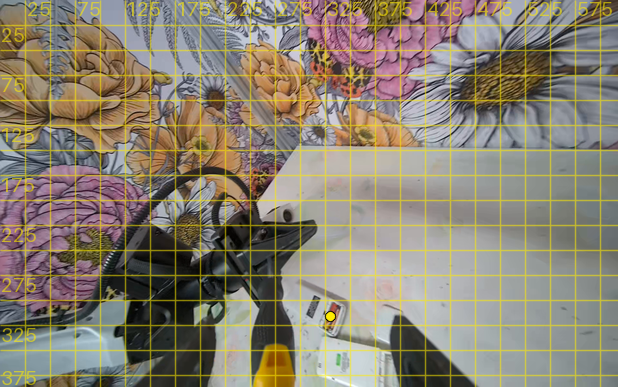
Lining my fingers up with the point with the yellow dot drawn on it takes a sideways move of 2.2 inches to the right.
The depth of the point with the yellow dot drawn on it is 15.8 inches.
